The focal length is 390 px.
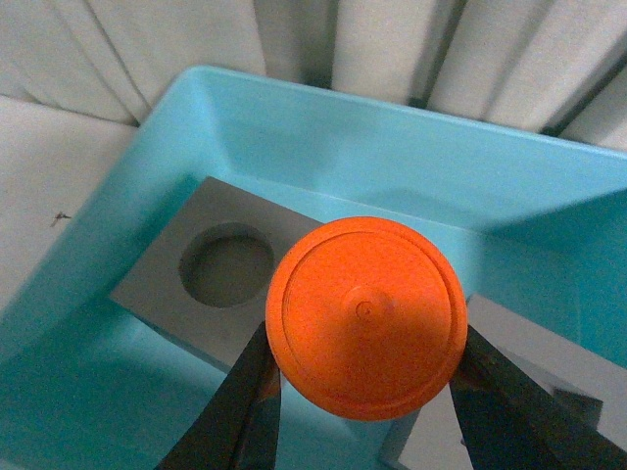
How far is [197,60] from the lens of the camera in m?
0.271

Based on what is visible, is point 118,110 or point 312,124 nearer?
point 312,124

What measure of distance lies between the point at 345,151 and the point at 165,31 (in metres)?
0.144

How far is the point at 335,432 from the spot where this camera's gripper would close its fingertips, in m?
0.163

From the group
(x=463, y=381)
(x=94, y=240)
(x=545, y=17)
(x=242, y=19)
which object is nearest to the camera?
(x=463, y=381)

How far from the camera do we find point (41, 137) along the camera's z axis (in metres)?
0.374

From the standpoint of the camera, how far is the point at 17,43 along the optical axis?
31.8cm

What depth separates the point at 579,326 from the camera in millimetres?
263

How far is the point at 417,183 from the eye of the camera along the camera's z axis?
0.282 m

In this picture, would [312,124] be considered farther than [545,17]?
Yes

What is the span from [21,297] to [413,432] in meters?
0.187

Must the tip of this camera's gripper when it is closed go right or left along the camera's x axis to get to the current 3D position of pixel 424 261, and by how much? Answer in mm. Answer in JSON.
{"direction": "right", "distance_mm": 18}

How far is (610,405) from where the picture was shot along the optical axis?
172 millimetres

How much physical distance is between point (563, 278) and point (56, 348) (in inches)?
12.99

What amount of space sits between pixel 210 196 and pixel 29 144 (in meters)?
0.262

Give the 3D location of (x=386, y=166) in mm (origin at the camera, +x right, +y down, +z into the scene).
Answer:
(52, -52, 278)

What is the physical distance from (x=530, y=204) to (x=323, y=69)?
0.550ft

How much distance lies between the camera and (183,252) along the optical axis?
8.33 inches

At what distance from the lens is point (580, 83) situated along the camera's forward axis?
0.209 meters

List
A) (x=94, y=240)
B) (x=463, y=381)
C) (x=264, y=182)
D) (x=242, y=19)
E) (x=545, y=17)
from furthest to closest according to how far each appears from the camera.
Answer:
1. (x=264, y=182)
2. (x=242, y=19)
3. (x=94, y=240)
4. (x=545, y=17)
5. (x=463, y=381)

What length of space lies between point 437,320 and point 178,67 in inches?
10.67

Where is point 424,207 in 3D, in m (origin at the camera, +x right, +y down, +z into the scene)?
(0.085, -0.025, 0.300)

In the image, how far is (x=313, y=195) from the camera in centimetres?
32.7

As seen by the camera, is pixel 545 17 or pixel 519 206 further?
pixel 519 206

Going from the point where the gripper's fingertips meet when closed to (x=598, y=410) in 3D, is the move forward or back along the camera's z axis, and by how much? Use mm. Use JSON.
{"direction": "forward", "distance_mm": 72}

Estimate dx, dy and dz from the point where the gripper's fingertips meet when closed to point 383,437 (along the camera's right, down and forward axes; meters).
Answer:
(0.034, 0.095, 0.130)

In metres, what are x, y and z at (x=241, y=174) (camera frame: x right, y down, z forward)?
(-0.062, -0.056, 0.334)
